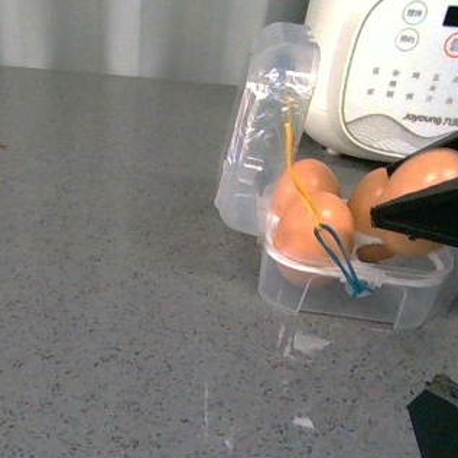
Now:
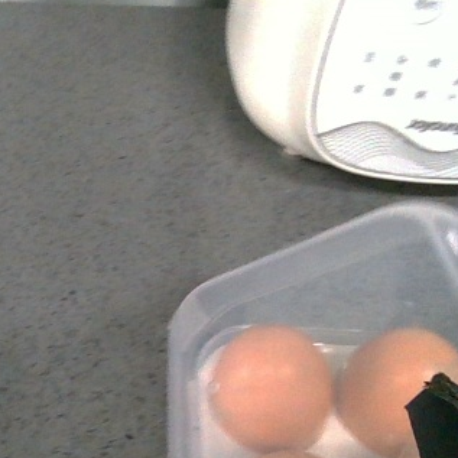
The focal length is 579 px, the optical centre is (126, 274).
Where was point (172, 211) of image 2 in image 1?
hidden
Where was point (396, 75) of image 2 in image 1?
[393, 83]
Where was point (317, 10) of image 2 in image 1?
[343, 45]
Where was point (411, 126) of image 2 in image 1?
[405, 118]
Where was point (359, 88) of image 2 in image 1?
[370, 91]
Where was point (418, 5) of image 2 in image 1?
[402, 39]
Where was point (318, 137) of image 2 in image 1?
[347, 125]
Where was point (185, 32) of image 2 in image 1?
hidden
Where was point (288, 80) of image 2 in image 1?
[327, 91]
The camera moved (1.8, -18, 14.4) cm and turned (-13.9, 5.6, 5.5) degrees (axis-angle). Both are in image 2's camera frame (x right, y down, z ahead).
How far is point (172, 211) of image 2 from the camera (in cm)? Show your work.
Match in image 1: hidden, so can't triangulate
Depth by eye ~ 32.4 cm
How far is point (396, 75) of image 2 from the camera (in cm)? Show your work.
Match in image 1: (393, 83)
Lens distortion: small
Corrected for the turn = (393, 83) rotated by (13.9, -5.6, -5.5) degrees = (327, -103)
Shift in y = -103 - 75 = -178 px
Pixels from centre = -103 - 274 = -377 px
Depth = (focal length * move down - pixels from centre * move ahead) / shift = (579 * (-18) - (-377) * 14.4) / (-178) = (-10422 - (-5428.8)) / (-178) = -4993.2 / (-178) = 28.1 cm
